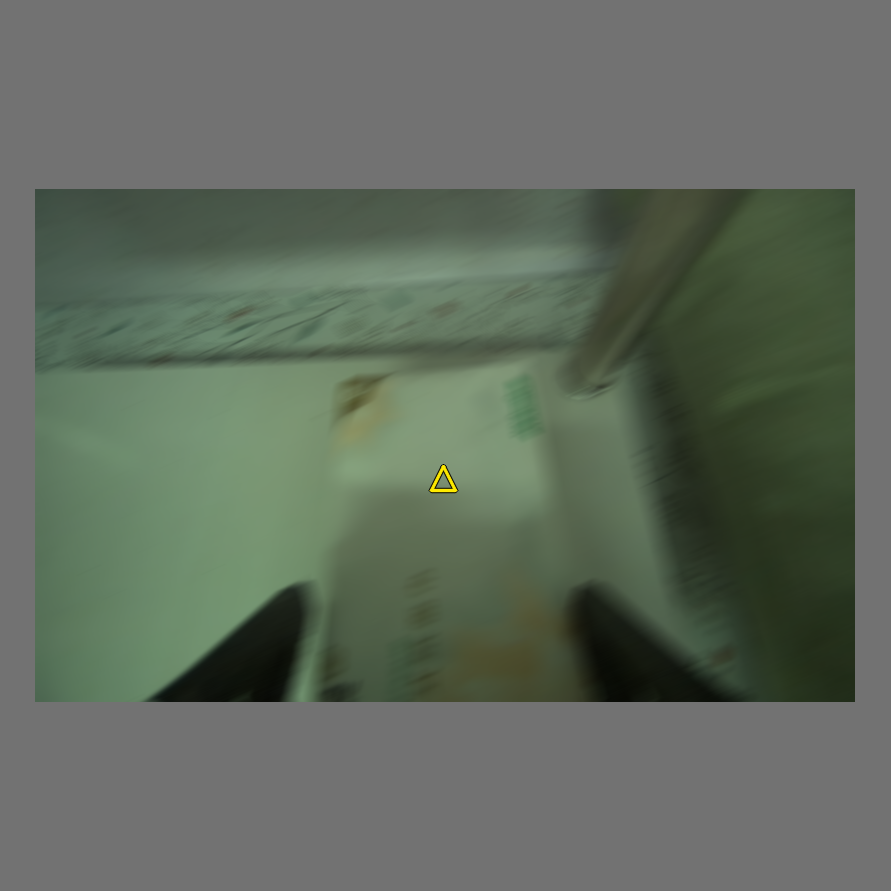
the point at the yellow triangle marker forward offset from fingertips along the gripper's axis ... 2.6 centimeters
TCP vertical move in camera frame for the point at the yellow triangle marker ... up
